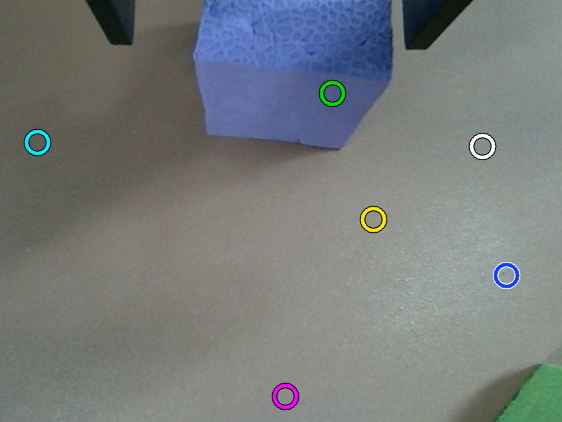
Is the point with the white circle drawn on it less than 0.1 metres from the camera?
no
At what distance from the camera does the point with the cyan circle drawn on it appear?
0.185 metres
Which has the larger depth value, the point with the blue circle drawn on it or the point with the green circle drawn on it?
the point with the blue circle drawn on it
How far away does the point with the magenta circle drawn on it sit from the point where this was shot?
0.175 metres
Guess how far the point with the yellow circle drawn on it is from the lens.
0.195 metres
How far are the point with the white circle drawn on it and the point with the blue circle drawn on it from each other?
0.056 metres
